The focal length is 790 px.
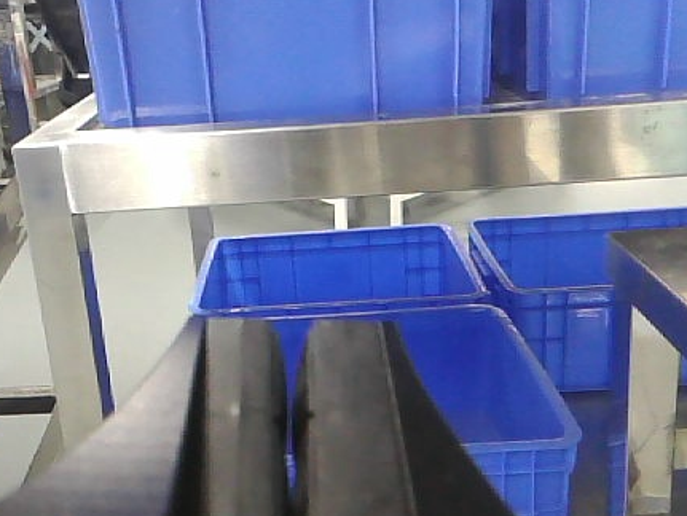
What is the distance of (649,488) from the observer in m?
0.68

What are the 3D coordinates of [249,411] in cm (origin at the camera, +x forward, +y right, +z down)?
(9.5, -1.1, 1.8)

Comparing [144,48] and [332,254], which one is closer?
[144,48]

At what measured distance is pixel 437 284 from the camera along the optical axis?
1.41 metres

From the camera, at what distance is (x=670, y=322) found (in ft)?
1.80

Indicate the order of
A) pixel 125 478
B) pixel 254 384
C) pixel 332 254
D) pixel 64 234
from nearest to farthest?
pixel 125 478 → pixel 254 384 → pixel 64 234 → pixel 332 254

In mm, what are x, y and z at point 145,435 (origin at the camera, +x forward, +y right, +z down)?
(84, -21, 19)

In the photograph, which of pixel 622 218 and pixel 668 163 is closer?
pixel 668 163

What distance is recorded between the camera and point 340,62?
62.6 cm

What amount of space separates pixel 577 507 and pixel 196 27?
690 mm

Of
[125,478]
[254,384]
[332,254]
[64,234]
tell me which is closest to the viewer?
[125,478]

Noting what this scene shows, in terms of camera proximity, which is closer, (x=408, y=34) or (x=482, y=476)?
(x=482, y=476)

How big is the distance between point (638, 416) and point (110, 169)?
45.4 centimetres

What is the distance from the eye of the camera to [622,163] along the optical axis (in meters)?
0.61

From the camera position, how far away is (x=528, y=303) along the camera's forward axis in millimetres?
1138

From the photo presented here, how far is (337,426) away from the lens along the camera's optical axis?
0.09 meters

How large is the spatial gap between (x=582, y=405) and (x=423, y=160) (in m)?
0.68

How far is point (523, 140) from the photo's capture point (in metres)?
0.60

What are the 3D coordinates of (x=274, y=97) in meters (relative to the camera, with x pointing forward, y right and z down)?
(0.635, -0.056, -0.131)

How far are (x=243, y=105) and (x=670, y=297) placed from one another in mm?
342

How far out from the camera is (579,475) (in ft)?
3.29

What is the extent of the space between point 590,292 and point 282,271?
0.51 m

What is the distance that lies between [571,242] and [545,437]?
61.8cm
